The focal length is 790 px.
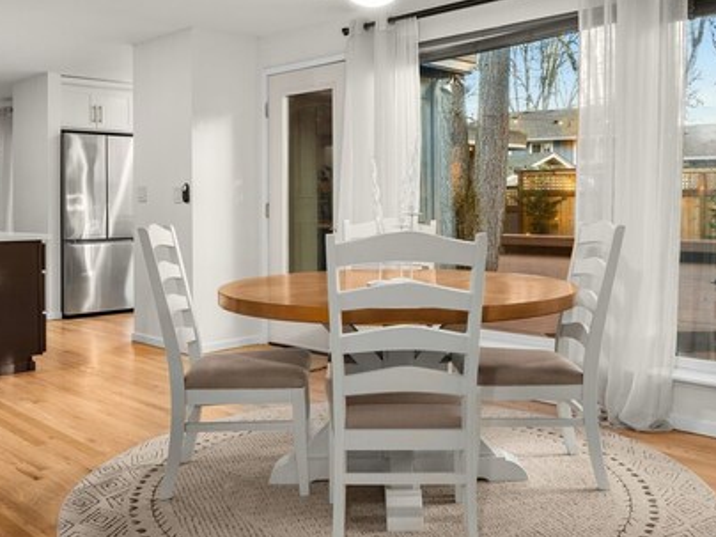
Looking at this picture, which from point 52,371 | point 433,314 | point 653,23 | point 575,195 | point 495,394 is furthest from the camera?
point 52,371

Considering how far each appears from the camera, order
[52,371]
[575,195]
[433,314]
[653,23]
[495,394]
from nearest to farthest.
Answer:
[433,314]
[495,394]
[653,23]
[575,195]
[52,371]

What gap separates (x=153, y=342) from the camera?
20.4 ft

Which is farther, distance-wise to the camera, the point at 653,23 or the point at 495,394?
the point at 653,23

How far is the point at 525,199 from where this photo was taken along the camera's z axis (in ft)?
15.2

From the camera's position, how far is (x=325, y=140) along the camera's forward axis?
226 inches

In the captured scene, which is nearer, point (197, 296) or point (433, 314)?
point (433, 314)

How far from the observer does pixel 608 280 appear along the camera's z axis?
9.49 ft

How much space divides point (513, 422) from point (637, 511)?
0.52 meters

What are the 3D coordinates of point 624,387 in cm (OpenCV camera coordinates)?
(130, 58, 384)

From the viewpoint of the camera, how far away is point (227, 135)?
6.00 meters

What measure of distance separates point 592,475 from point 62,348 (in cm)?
440

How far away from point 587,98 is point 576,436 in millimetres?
1683

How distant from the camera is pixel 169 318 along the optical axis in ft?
9.78

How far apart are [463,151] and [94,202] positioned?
13.6ft

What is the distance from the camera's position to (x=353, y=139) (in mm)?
5190

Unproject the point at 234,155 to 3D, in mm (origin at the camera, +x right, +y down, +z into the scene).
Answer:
(-934, -864, 6045)

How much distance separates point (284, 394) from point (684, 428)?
2.08 m

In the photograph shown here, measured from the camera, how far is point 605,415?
395 centimetres

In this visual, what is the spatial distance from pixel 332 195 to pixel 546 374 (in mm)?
3184

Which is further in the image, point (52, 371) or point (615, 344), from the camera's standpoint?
point (52, 371)

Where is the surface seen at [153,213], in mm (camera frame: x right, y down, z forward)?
(-1605, -433, 6281)

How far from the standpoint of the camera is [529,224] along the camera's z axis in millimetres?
4636
